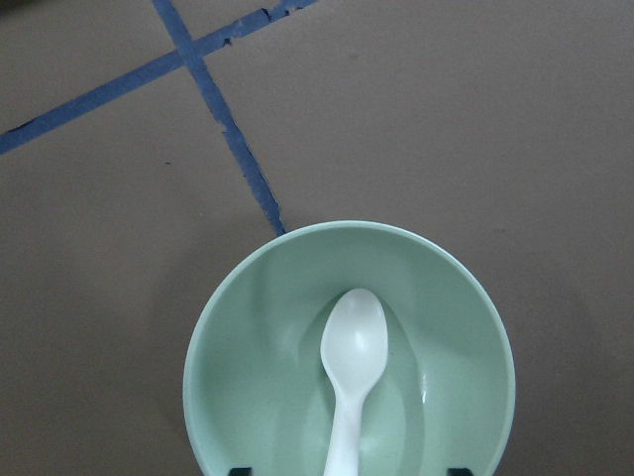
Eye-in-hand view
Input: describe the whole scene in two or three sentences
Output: A pale green bowl sits on a brownish-grey surface with a white spoon lying inside it. Blue lines that look like tape cross on the surface beyond the bowl. Two dark, blurry tips show at the bottom edge, probably the gripper's fingers.
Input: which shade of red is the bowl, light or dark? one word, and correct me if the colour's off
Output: Green
Input: what depth is the spoon at pixel (354, 342) at
Give it in millimetres.
Output: 229mm.
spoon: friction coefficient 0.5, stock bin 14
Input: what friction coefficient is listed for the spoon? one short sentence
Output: The spoon's listed friction coefficient is 0.5.
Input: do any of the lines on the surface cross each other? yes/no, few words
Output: Yes, near the top left.
Input: Checking: how far is the bowl at pixel (233, 336) from my camera right now in millimetres?
Output: 207mm.
